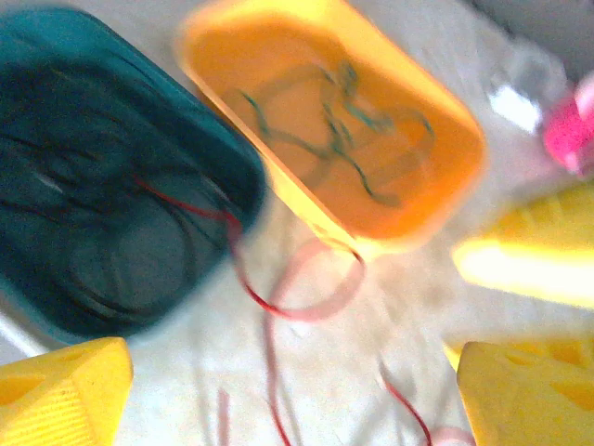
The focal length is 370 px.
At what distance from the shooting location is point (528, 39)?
496 mm

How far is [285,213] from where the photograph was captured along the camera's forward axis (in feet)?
1.011

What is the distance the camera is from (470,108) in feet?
1.282

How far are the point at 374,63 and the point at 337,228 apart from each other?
18.2 cm

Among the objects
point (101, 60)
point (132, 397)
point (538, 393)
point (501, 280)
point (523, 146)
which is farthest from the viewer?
point (523, 146)

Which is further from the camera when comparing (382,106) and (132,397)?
(382,106)

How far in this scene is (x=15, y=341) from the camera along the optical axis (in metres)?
0.238

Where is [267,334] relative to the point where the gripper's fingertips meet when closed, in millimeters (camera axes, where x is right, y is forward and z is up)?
(-18, 176, -46)

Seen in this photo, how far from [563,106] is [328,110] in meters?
0.230

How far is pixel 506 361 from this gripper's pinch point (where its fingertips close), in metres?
0.049

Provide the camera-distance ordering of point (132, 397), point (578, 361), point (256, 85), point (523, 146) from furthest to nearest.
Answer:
point (523, 146) > point (256, 85) > point (132, 397) > point (578, 361)

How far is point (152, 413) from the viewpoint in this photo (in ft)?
0.783

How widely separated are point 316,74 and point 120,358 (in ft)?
1.112

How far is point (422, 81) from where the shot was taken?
307 mm

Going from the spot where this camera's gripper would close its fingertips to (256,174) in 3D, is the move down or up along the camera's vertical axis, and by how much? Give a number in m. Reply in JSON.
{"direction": "up", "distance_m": 0.070}

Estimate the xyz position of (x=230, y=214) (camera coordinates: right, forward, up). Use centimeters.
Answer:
(-4.9, 29.5, 1.0)

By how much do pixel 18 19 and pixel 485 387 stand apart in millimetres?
354

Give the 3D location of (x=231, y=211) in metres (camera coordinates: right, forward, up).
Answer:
(-0.048, 0.296, 0.012)

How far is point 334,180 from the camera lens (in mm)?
324

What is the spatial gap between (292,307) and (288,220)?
71 millimetres

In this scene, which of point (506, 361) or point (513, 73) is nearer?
point (506, 361)

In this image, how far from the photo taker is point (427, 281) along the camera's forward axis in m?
0.308

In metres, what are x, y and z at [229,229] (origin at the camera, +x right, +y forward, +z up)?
(-0.049, 0.291, -0.002)

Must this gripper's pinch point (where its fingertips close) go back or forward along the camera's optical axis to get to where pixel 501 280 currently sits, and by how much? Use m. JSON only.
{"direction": "forward", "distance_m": 0.074}

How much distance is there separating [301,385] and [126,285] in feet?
0.474

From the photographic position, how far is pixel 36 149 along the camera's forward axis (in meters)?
0.288
